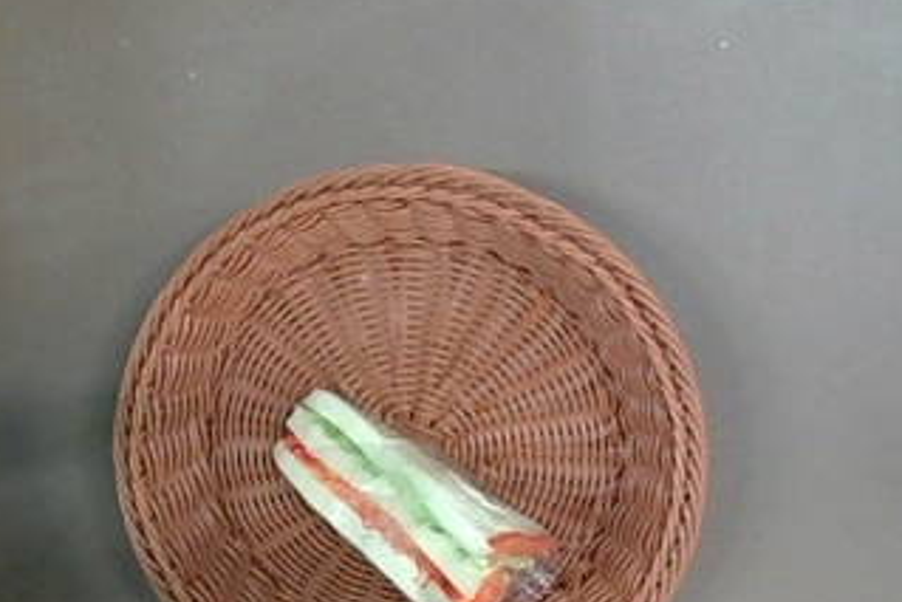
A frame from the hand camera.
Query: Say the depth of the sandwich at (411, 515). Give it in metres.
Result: 0.501 metres, roughly.
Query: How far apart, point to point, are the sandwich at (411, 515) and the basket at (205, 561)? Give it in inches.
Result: Around 5.6 inches, point to point.
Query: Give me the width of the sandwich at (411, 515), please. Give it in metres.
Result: Approximately 0.058 metres.
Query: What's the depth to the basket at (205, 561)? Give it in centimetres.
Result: It's about 58.3 centimetres away.
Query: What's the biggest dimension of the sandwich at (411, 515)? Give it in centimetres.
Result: It measures roughly 15.6 centimetres.
